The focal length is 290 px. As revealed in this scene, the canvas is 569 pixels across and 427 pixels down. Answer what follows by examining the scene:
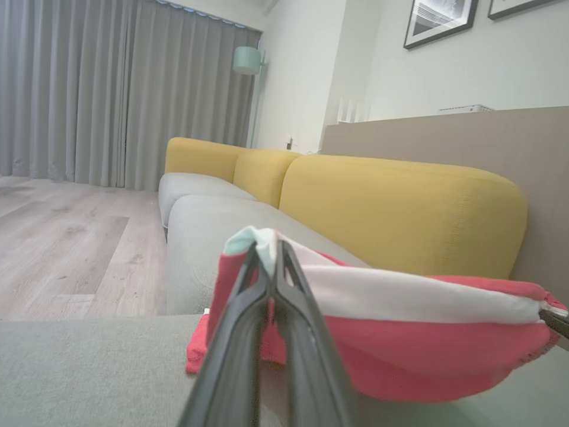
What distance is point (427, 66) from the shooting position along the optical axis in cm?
161.9

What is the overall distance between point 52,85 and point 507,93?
3.756 metres

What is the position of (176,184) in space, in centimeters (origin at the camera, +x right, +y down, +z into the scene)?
(-70.8, -19.0, 188.5)

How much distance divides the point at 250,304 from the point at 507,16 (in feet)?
5.722

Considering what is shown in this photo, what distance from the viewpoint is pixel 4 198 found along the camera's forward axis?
1990 millimetres

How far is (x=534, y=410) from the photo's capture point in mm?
319

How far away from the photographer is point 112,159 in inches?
125.01

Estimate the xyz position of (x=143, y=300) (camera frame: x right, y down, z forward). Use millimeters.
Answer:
(-540, 332, 1063)

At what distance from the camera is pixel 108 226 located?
1.844 meters

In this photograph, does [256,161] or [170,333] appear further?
[256,161]

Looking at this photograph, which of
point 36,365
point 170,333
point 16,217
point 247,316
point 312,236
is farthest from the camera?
point 16,217

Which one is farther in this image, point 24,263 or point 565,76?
point 24,263

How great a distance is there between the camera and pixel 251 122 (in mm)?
3596

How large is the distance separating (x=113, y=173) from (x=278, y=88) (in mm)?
2059

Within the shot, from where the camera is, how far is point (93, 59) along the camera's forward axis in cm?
292.5

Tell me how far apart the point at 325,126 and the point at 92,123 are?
2585 mm

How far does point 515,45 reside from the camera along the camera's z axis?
1.215m

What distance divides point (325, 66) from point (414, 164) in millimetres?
1386

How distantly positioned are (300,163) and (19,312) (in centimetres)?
134.9

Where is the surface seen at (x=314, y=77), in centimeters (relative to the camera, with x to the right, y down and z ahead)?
(21.7, -99.7, 217.4)

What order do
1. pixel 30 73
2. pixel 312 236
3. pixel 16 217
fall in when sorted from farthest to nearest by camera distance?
pixel 30 73 > pixel 16 217 > pixel 312 236

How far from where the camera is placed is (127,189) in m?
3.281
